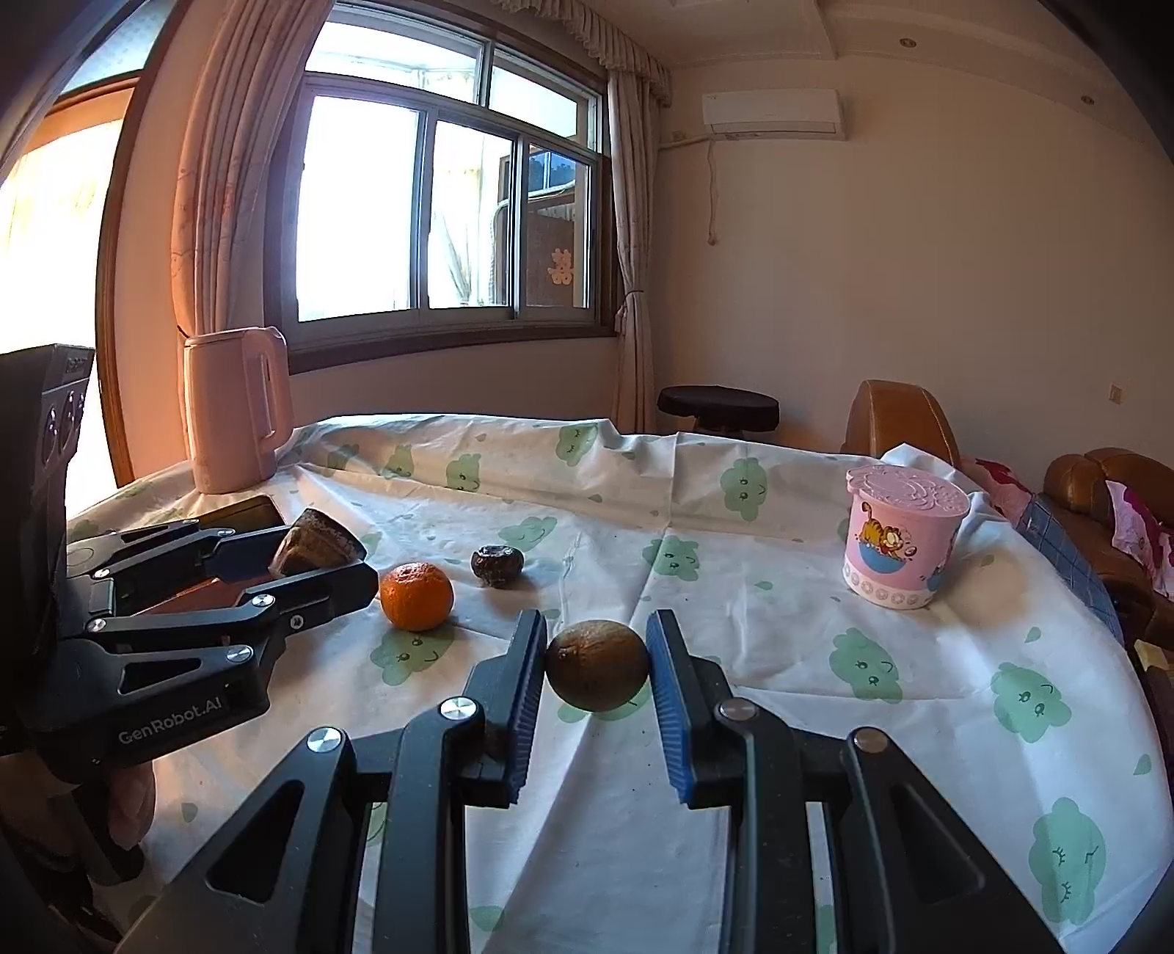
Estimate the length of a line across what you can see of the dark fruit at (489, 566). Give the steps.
Real size ≈ 3.6 cm
Endpoints: (471, 566), (523, 566)
Size in pixels = 523 - 471 = 52 px
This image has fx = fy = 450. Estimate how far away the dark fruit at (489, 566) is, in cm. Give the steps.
Depth = focal length × real size / size in pixels = 450 × 3.6 / 52 = 31.2 cm
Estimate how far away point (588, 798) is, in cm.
15.9
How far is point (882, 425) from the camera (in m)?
1.065
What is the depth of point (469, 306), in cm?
167.3
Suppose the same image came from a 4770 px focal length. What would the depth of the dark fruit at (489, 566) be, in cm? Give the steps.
Depth = focal length × real size / size in pixels = 4770 × 3.6 / 52 = 330.2 cm
